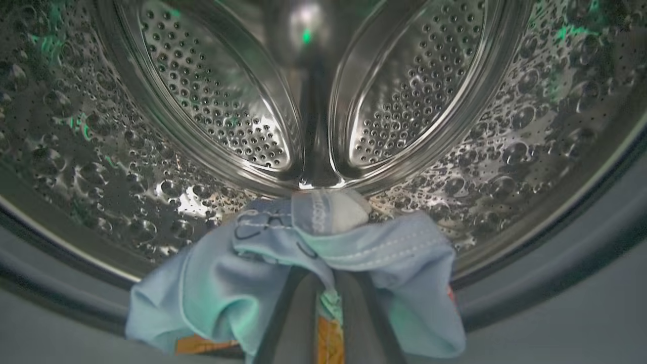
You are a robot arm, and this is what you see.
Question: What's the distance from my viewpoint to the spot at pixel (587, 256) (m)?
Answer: 0.188 m

